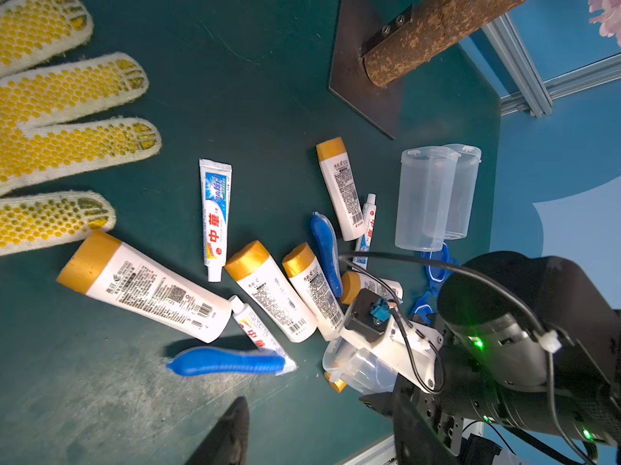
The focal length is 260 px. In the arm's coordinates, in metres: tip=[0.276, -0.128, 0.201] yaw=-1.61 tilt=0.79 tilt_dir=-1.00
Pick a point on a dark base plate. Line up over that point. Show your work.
Dark base plate: pixel (357, 97)
Going straight down, the gripper lands at: (195, 307)
Offset right in the image ~ 0.209 m
Offset up in the image ~ 0.235 m
Image right, in the arm's axes = (cos(yaw), sin(yaw)) = (cos(-1.61), sin(-1.61)) = (-0.039, -0.999)
Image up, in the arm's axes = (-sin(yaw), cos(yaw)) = (0.999, -0.039)
Move = offset right * image right + offset up * image up = 0.209 * (-0.039, -0.999) + 0.235 * (0.999, -0.039) = (0.227, -0.218) m
Goal = tip + move = (0.276, -0.128) + (0.227, -0.218) = (0.503, -0.346) m
Distance to move = sqrt(0.227**2 + (-0.218)**2) = 0.315 m
Lined up before moving (within 0.02 m)? 0.315 >= 0.02, so no
